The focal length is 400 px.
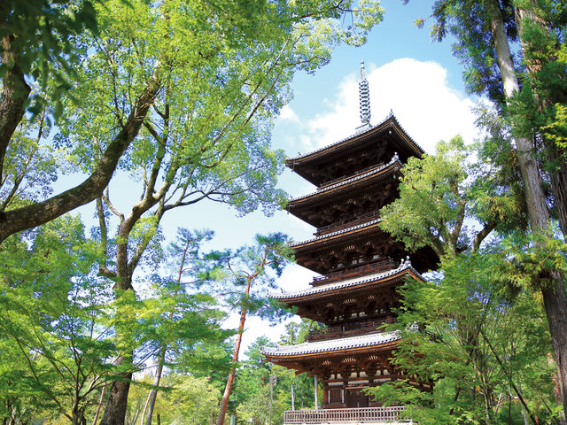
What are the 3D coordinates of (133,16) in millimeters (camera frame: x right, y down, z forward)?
(-2384, -3121, 6463)

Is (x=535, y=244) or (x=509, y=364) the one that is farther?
(x=509, y=364)

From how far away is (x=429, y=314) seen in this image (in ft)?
29.8

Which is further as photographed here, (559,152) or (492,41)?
(492,41)

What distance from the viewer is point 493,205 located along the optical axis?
9.63 m

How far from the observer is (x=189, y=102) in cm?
736

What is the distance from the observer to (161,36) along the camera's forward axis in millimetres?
6440

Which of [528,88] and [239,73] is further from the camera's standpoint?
[239,73]

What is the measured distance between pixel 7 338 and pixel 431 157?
1093cm

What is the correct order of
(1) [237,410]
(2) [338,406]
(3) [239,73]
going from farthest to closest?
1. (1) [237,410]
2. (2) [338,406]
3. (3) [239,73]

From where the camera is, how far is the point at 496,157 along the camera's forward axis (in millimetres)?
7969

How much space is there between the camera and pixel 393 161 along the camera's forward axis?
14614 millimetres

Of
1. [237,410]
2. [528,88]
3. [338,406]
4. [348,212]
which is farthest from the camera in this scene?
[237,410]

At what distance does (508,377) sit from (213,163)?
25.2 feet

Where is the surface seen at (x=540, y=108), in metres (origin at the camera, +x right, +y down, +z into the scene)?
(3.99, -1.61, 6.08)

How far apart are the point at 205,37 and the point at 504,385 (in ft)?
31.5

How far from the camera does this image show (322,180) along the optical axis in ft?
62.8

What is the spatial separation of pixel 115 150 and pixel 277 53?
527cm

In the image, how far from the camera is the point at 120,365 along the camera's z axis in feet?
21.8

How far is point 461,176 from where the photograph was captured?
1162 centimetres

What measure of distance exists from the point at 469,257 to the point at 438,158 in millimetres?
3416

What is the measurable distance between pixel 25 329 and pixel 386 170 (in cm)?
1209

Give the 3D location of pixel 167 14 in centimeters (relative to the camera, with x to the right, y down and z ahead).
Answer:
(-198, -340, 696)
